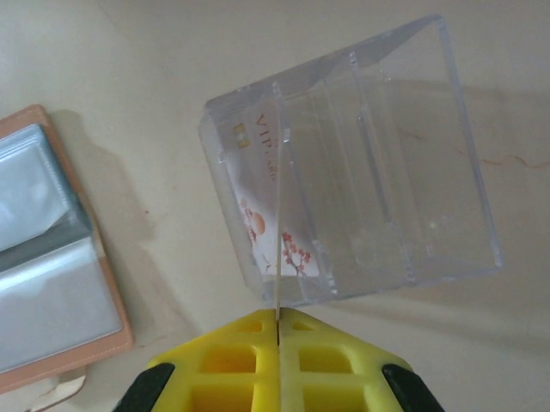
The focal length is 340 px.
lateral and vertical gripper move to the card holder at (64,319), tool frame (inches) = left 5.2, down 3.3
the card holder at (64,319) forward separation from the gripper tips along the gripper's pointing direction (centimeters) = 8.2
